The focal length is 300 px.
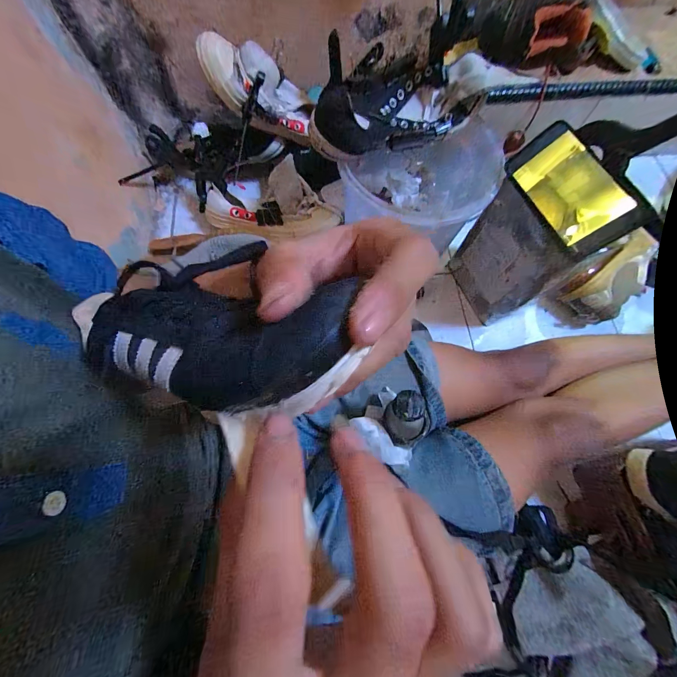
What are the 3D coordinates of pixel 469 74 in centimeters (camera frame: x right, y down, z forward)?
(18.4, -36.9, 42.1)

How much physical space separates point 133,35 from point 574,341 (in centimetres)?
97.5

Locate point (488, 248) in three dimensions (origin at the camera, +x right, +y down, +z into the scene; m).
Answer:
(0.275, -0.164, 0.549)

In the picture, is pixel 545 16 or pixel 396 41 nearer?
pixel 545 16

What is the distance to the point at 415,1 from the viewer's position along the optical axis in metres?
0.593

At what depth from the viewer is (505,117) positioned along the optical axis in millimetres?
624

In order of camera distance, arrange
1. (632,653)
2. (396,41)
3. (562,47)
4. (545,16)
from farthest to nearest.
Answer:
(396,41), (562,47), (545,16), (632,653)

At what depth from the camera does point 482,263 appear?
576 millimetres

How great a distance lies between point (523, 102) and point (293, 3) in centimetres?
54.1

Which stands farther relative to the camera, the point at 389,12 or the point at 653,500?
the point at 389,12

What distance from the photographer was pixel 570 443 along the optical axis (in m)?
0.407

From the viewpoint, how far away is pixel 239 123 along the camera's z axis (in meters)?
0.713

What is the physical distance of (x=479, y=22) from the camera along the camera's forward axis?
0.591 metres

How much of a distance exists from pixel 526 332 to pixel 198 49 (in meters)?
0.742

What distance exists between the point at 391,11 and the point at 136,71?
1.684 feet

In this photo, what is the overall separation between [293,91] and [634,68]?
70.2 cm

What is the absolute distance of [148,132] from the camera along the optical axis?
24.60 inches

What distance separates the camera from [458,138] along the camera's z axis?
0.498m

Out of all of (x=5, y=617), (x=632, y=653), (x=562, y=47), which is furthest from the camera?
(x=562, y=47)

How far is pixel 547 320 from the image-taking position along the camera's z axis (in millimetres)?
605

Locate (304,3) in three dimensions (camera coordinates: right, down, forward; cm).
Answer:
(-7.4, -73.1, 65.6)

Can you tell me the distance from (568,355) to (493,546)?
324mm

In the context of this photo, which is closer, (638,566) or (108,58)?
(638,566)
